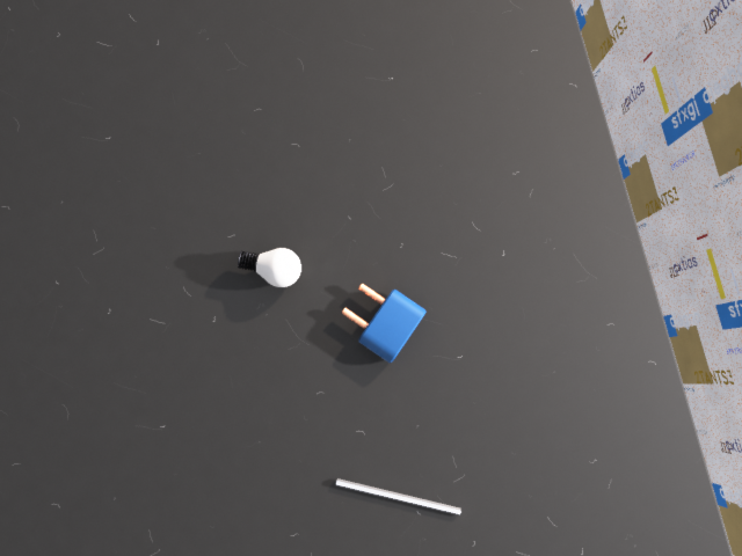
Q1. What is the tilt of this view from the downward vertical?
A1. 8°

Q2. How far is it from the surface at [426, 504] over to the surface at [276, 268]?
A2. 17.3 centimeters

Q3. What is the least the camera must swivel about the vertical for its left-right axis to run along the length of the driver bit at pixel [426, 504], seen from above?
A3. 13°

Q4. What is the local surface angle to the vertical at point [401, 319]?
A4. 90°

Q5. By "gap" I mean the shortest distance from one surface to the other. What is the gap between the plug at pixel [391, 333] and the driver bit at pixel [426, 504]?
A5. 7.7 centimeters

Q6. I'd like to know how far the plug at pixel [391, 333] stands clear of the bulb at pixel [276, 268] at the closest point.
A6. 3.5 centimeters

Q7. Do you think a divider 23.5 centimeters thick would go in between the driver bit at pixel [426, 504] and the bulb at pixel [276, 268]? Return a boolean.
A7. False

